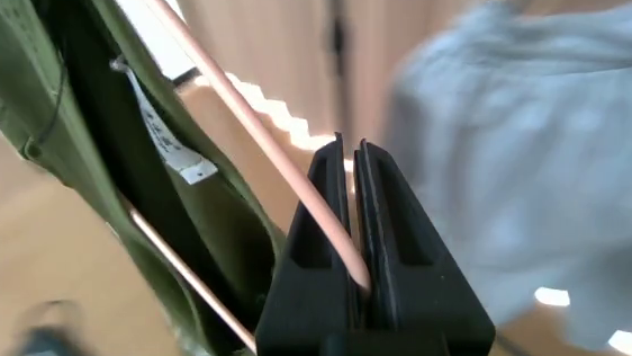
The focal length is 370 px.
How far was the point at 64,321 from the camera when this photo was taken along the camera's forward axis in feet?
4.049

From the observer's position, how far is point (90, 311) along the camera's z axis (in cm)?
123.7

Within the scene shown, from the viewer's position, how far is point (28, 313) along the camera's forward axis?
1.275 metres

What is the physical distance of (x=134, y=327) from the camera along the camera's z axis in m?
1.178

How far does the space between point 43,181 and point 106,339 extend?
863 mm

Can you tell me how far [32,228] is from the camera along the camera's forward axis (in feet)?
4.890

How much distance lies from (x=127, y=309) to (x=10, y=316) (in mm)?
440

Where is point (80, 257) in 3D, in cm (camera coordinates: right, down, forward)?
(-87.2, 29.4, 137.1)

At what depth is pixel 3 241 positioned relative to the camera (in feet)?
4.849

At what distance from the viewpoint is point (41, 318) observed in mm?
1259

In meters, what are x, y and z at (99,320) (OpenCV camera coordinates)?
(-0.707, 0.466, 1.213)

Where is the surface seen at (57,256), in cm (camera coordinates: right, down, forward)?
(-96.9, 29.4, 139.0)

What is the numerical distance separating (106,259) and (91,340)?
280 millimetres

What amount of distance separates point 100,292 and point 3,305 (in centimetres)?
36.6

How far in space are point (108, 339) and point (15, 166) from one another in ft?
3.579

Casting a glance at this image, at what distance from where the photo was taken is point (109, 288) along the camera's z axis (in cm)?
127.2

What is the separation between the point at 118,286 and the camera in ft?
4.169
